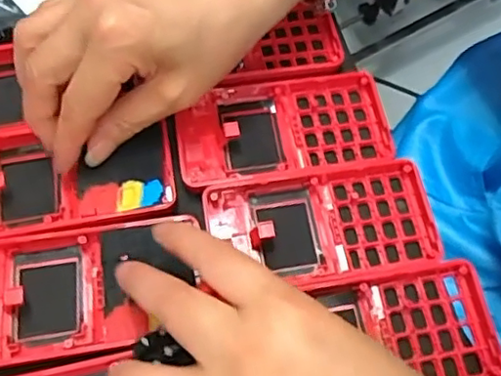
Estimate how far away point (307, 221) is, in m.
0.321
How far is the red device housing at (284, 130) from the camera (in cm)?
35.2
